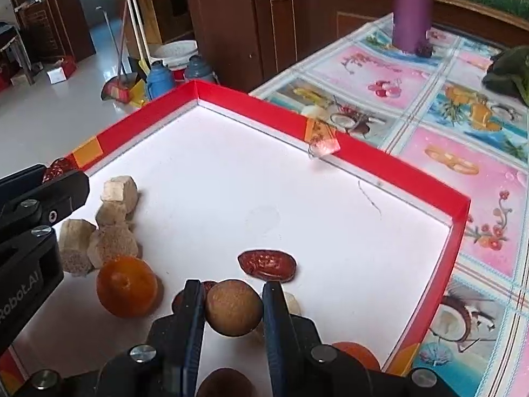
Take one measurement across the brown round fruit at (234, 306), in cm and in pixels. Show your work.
Physical span ~ 2.0 cm
Edges: (234, 279), (234, 336)
Span in pixels = 336 - 279 = 57 px
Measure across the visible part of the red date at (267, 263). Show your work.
Physical span ~ 3.2 cm
Edges: (238, 259), (296, 268)
Span in pixels = sqrt((296 - 238)**2 + (268 - 259)**2) = 59 px
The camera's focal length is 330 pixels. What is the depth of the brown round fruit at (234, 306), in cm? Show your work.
Depth = focal length * physical span / span in pixels = 330 * 2.0 / 57 = 11.6 cm
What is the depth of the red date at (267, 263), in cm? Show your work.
Depth = focal length * physical span / span in pixels = 330 * 3.2 / 59 = 17.9 cm
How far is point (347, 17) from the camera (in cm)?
117.2
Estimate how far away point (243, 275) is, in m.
0.19
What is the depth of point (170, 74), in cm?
158.8
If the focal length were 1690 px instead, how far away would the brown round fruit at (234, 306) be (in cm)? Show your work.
Depth = focal length * physical span / span in pixels = 1690 * 2.0 / 57 = 59.3 cm
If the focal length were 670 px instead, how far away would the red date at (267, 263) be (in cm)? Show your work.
Depth = focal length * physical span / span in pixels = 670 * 3.2 / 59 = 36.3 cm
